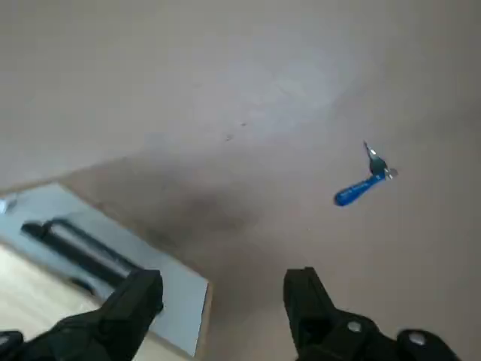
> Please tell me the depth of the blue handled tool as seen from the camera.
520 mm
